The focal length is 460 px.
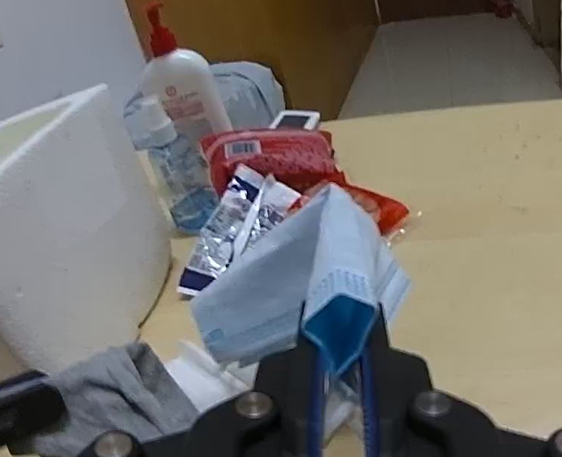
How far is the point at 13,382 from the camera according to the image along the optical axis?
0.545ft

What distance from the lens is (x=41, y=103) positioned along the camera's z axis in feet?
4.36

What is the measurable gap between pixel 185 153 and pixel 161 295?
125 mm

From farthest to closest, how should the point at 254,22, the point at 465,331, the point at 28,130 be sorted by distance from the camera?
the point at 254,22 → the point at 28,130 → the point at 465,331

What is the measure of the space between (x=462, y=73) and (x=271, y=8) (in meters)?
1.38

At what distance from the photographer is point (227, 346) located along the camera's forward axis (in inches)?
7.59

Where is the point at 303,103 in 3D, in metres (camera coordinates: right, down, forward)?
(0.090, -0.527, 1.897)

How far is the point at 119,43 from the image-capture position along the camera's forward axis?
166.0 cm

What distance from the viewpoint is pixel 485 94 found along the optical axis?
2.12 m

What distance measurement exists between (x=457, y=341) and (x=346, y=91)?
2491 millimetres

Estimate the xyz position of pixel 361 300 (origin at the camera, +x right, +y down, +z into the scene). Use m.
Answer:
(0.017, 0.016, 0.100)

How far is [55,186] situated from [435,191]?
289 millimetres

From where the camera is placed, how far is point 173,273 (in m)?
0.38

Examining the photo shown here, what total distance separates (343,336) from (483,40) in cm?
335.1

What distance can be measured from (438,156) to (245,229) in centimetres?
19.4

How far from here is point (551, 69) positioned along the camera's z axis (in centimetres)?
217.7

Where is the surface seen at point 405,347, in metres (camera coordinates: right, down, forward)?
(0.071, 0.070, 0.256)

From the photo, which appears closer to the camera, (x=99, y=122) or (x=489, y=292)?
(x=489, y=292)

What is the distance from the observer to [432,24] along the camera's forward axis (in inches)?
133.74

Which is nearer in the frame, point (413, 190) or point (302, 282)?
point (302, 282)

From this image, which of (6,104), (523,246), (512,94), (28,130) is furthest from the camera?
(512,94)

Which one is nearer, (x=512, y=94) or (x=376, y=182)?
(x=376, y=182)

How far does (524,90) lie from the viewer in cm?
204.7
